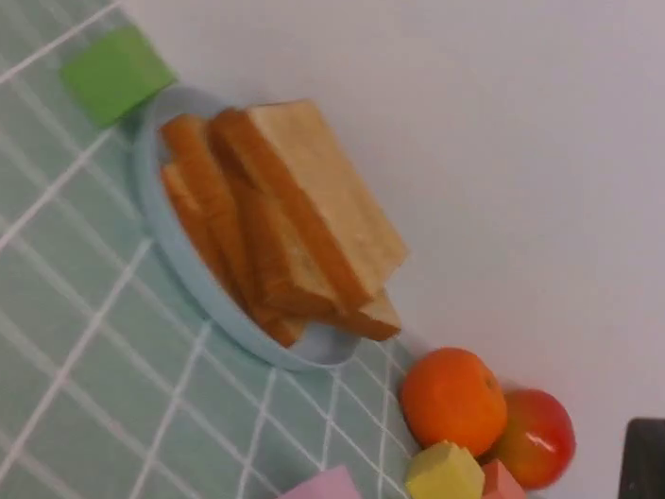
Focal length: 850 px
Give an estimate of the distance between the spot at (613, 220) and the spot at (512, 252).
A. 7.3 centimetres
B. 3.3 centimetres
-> A
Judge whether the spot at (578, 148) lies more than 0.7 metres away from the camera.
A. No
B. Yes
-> A
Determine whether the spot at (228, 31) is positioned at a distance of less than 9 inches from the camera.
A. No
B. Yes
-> A
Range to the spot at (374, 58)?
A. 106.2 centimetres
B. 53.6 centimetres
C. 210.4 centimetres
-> B
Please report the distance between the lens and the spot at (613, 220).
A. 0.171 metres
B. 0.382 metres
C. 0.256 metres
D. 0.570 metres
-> D
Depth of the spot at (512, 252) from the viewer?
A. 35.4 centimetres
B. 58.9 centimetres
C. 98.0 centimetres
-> B
